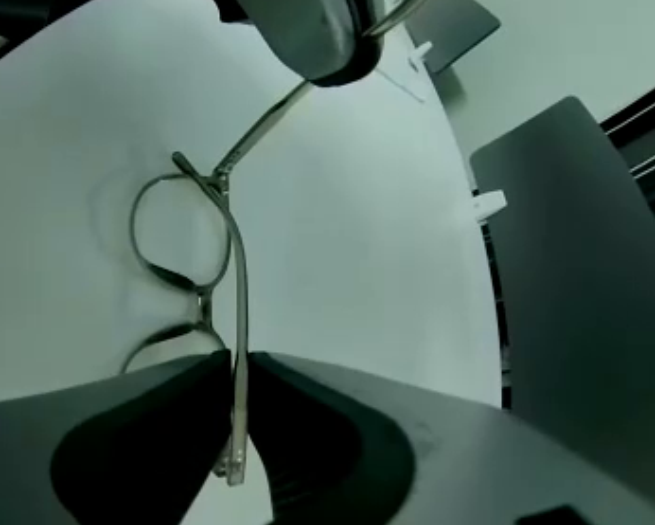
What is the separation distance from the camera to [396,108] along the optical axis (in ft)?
1.406

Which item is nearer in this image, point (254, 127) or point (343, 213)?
point (254, 127)

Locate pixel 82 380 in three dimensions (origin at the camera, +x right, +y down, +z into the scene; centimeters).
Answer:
(-9.2, 5.3, 8.5)

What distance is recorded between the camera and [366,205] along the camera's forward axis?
0.265 meters

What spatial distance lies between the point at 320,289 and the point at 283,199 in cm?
6.5

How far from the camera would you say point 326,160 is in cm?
24.1

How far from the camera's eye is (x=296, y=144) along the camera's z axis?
218mm

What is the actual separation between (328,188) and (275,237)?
7.8 cm

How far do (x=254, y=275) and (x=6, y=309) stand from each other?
12.2 cm

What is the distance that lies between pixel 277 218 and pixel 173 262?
7.6 cm

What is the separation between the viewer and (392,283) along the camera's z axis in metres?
0.261

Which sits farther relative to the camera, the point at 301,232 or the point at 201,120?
the point at 301,232

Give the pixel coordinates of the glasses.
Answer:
(180, 232)

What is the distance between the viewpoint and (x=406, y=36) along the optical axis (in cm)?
84.1

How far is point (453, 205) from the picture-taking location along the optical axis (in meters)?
0.456

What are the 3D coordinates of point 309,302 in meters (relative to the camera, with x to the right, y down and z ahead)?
(-0.011, 0.025, 0.184)

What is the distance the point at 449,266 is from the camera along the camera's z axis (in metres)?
0.370

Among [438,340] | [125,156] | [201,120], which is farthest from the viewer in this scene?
[438,340]
